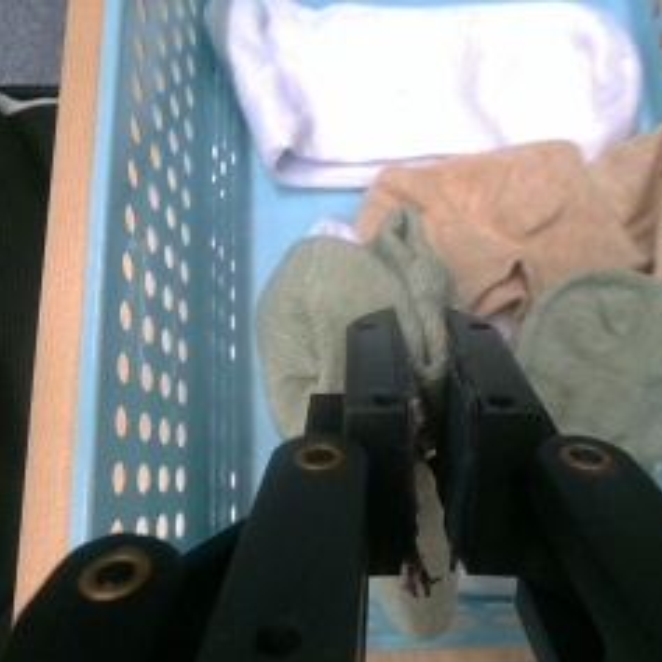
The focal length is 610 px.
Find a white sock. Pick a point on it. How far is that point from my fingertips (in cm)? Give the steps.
Where the fingertips would meet: pixel (404, 370), depth ≈ 11.2 cm
White sock: pixel (420, 76), depth ≈ 25.4 cm
Ahead = object depth - fingertip depth = 25.4 - 11.2 = 14.2 cm
Right of the fingertips ≈ 1.8 cm
Down from the fingertips ≈ -11.4 cm
Distance = √(ahead² + right² + down²) = √(14.2² + 1.8² + (-11.4)²) = 18.3 cm
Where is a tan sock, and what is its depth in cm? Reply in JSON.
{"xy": [526, 210], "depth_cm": 22.0}
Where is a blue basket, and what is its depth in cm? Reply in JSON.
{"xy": [143, 280], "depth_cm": 18.5}
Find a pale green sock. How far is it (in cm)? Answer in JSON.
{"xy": [325, 328], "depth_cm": 11.1}
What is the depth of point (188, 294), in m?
0.226
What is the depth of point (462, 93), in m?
0.253
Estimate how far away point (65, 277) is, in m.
0.245
